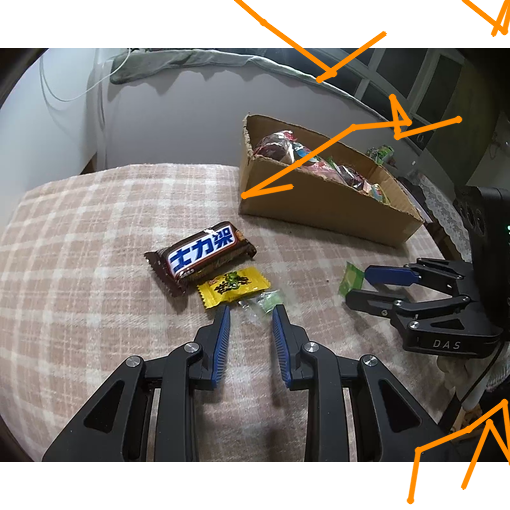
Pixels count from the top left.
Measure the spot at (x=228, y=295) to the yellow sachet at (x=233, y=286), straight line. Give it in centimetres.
0.9
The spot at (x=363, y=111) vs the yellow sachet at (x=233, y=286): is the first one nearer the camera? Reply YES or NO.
NO.
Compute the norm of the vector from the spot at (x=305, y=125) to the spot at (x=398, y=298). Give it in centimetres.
69.5
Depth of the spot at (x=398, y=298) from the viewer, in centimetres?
11.3
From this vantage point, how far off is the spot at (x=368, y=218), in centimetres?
18.5
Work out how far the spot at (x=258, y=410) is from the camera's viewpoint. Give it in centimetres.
9.4
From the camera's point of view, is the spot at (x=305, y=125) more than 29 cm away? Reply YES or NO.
YES.
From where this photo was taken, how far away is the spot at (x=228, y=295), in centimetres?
12.7
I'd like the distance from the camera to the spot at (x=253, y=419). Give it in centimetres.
8.9
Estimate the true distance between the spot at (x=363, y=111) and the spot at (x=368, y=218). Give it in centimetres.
73.0
